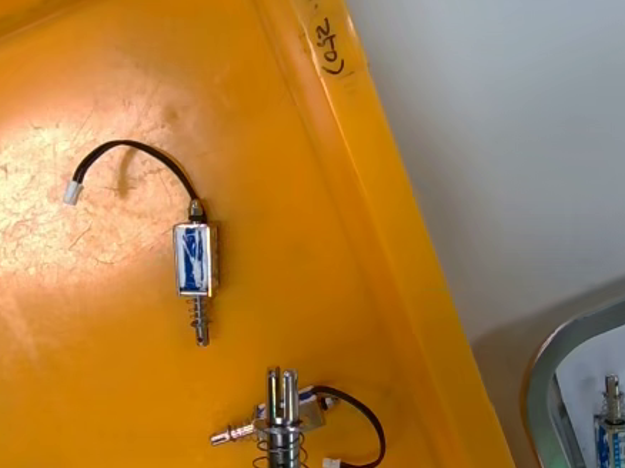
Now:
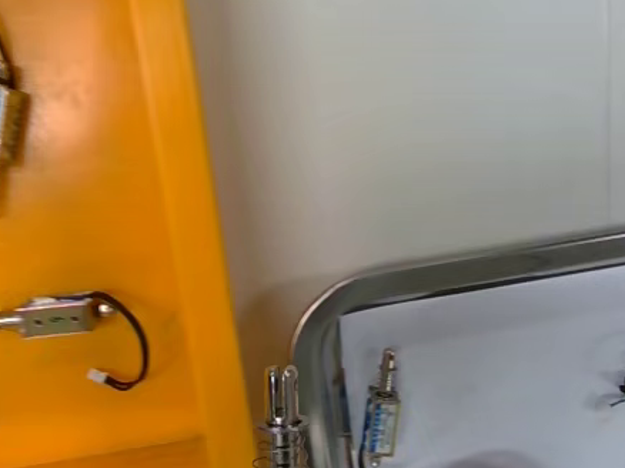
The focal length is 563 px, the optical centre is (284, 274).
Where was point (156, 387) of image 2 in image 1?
[387, 462]
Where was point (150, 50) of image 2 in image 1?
[365, 166]
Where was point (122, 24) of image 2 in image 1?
[288, 137]
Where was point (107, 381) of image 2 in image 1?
[342, 467]
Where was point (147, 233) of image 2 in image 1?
[350, 319]
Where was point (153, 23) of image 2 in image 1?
[363, 142]
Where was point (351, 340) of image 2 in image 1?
[567, 373]
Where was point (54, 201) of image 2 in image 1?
[261, 312]
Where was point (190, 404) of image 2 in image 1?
out of view
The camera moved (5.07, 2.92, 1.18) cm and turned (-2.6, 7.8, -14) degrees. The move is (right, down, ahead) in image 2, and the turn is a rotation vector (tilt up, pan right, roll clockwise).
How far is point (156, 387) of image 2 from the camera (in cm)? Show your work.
In image 1: (387, 462)
Lens distortion: small
With the camera's turn undone = (387, 462) rotated by (2.6, -7.8, 14) degrees = (265, 442)
Shift in x = 265 - 156 = 109 px
Pixels from centre = 265 - 284 = -19 px
Depth = (focal length * move right - pixels from centre * move ahead) / shift = (563 * 5.07 - (-19) * 1.18) / 109 = (2854.41 - (-22.42)) / 109 = 2876.83 / 109 = 26.4 cm
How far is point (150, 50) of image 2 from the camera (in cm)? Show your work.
In image 1: (365, 166)
Lens distortion: small
With the camera's turn undone = (365, 166) rotated by (2.6, -7.8, 14) degrees = (316, 155)
Shift in x = 316 - 150 = 166 px
Pixels from centre = 316 - 284 = 32 px
Depth = (focal length * move right - pixels from centre * move ahead) / shift = (563 * 5.07 - 32 * 1.18) / 166 = (2854.41 - 37.76) / 166 = 2816.65 / 166 = 17.0 cm
